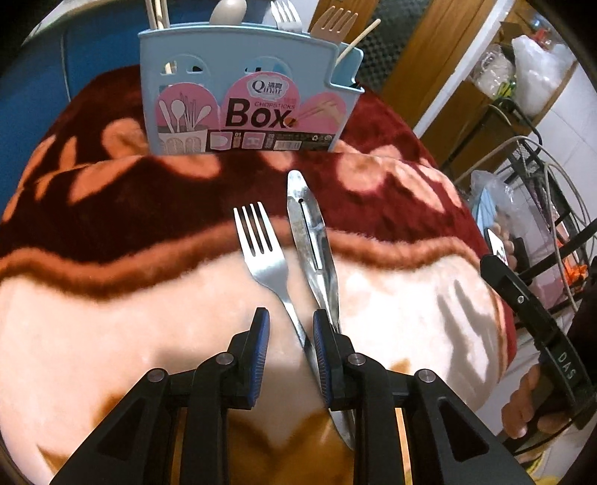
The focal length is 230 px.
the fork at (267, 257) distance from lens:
14.1 centimetres
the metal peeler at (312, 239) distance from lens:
15.1 centimetres
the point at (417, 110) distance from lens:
109.1 centimetres
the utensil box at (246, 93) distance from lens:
13.6 centimetres
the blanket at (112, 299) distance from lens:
10.3 centimetres
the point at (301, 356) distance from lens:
12.0 centimetres
